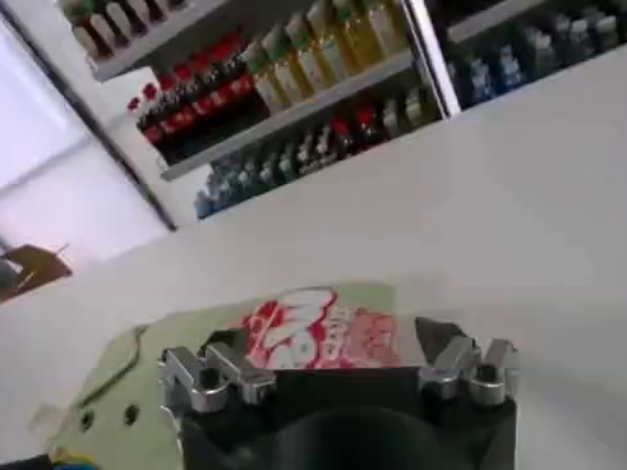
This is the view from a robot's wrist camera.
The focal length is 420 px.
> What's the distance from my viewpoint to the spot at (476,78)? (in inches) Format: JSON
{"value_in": 45}
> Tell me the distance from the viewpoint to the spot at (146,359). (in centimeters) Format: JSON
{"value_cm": 38}
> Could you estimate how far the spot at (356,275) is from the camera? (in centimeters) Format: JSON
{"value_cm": 34}
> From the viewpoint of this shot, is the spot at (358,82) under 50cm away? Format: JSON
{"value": false}
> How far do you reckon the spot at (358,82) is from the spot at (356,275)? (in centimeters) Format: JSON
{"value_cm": 92}
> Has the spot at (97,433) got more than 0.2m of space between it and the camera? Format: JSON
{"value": true}
